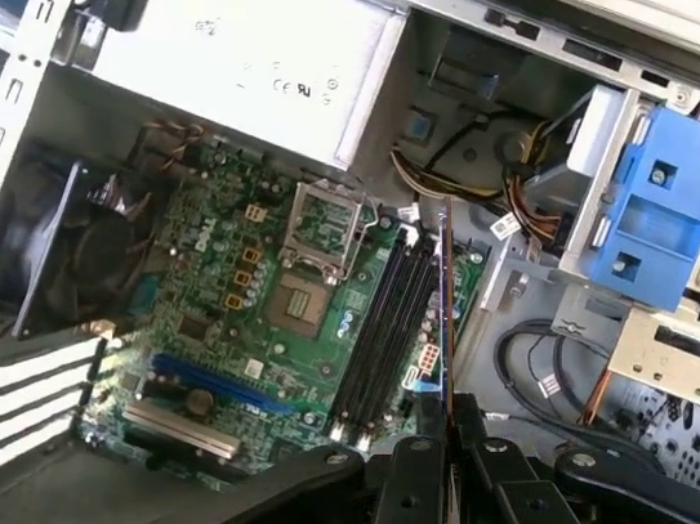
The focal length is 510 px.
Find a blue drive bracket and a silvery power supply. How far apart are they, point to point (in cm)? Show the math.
Blue drive bracket: at (656, 207), depth ≈ 22.4 cm
Silvery power supply: at (243, 54), depth ≈ 23.3 cm
Offset across the image ≈ 19.9 cm
Depth offset = 23.3 - 22.4 = 0.9 cm
Straight-line distance = √(offset across the image² + depth offset²) = √(19.9² + 0.9²) = 19.9 cm
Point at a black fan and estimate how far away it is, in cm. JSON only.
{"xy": [57, 246], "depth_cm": 24.6}
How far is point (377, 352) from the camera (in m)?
0.372
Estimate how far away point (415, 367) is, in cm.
37.1
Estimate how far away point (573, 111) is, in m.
0.260
